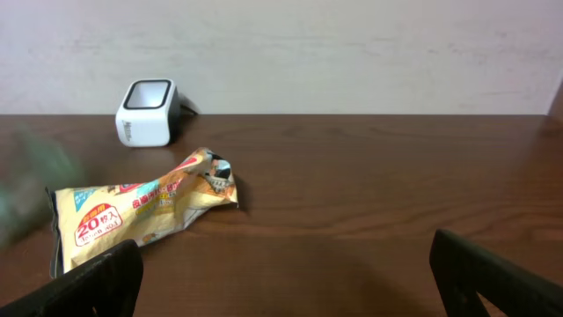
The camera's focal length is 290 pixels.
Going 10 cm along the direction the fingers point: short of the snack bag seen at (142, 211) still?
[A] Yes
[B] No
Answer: [A] Yes
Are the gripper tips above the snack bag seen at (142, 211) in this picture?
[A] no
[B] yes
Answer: [A] no
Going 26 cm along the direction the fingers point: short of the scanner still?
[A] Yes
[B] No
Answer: [A] Yes
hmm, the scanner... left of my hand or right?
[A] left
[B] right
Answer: [A] left
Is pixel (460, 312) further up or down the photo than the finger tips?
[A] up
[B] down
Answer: [B] down
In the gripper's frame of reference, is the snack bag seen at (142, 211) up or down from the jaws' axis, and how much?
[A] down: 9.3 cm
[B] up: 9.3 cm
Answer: [A] down: 9.3 cm
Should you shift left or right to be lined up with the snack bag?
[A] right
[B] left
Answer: [B] left
